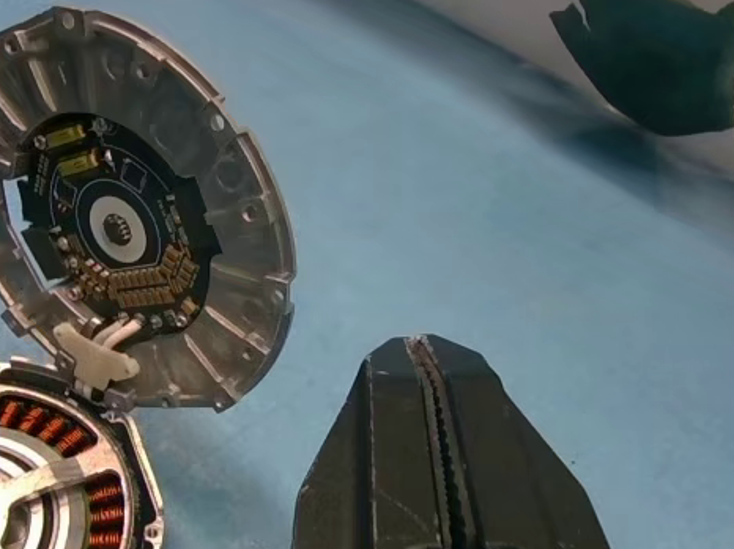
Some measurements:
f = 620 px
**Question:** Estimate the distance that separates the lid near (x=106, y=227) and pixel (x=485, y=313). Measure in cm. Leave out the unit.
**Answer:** 19.3

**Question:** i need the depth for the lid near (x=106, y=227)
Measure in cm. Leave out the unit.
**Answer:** 14.5

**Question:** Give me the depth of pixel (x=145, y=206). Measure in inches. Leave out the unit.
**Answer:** 5.4

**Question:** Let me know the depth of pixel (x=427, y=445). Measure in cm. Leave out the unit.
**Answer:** 7.1

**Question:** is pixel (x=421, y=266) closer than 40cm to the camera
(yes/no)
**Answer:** Yes.

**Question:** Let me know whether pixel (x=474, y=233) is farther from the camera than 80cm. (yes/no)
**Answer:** No.

